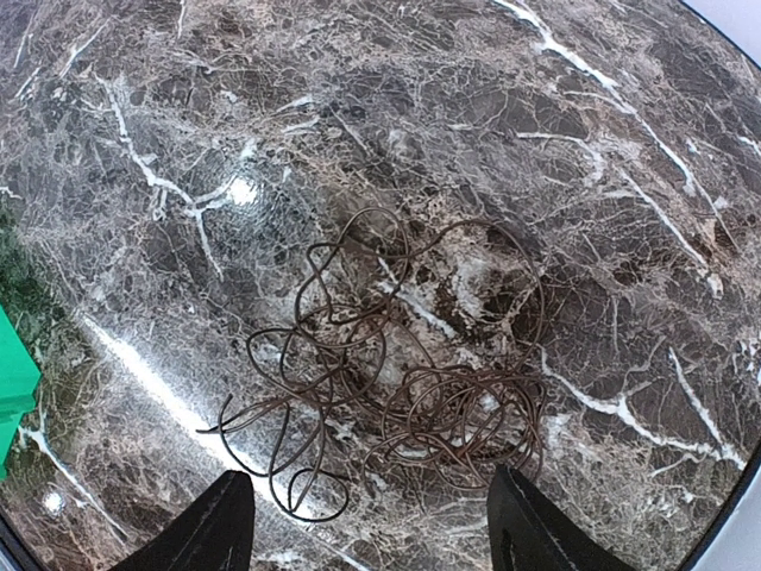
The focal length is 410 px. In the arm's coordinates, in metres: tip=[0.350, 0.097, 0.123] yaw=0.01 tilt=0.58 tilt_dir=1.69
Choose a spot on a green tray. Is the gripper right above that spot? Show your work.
Green tray: pixel (19, 374)
Where the gripper would land: (387, 416)
Gap right in the picture ≈ -0.256 m
Gap up in the picture ≈ 0.008 m
Picture right, in the arm's axes = (cos(yaw), sin(yaw)) = (cos(0.01), sin(0.01)) = (1.000, 0.010)
Picture up, in the arm's axes = (-sin(yaw), cos(yaw)) = (-0.010, 1.000)
Move = gap right × picture right + gap up × picture up = -0.256 × (1.000, 0.010) + 0.008 × (-0.010, 1.000) = (-0.256, 0.005) m
New position = tip + move = (0.350, 0.097) + (-0.256, 0.005) = (0.094, 0.102) m
Length of the move = √((-0.256)² + 0.005²) = 0.256 m
Lined up (within 0.02 m)? 0.256 ≥ 0.02, so no
